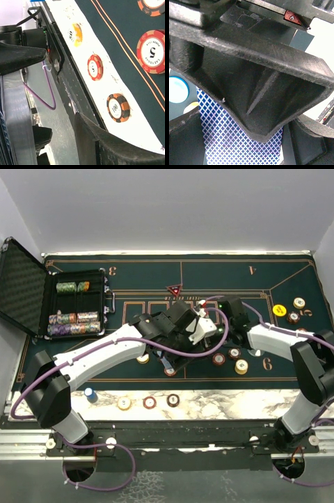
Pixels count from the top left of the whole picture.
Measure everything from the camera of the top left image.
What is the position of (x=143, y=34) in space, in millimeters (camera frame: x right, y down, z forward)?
(57, -45, 197)

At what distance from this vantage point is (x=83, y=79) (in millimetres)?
383

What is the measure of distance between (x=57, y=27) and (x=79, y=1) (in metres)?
0.15

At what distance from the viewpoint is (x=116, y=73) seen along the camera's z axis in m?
0.27

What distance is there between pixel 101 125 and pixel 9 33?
0.28 m

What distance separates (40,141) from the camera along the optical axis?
0.484 feet

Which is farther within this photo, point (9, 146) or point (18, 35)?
point (18, 35)

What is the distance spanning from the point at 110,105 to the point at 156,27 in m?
0.12

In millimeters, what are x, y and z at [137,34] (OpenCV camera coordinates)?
(57, -51, 220)

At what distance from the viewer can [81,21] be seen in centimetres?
32.8

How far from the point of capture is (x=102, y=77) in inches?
11.91

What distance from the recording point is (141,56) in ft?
0.68

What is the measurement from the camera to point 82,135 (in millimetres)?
107

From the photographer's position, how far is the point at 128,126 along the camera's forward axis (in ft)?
0.87

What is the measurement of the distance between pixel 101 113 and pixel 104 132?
0.23 metres

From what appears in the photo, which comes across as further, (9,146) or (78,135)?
(78,135)

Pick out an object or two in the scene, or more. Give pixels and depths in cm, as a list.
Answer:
- cards [9,135]: 7.7 cm

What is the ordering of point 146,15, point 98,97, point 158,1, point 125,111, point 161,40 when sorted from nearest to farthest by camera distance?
point 158,1 → point 161,40 → point 146,15 → point 125,111 → point 98,97
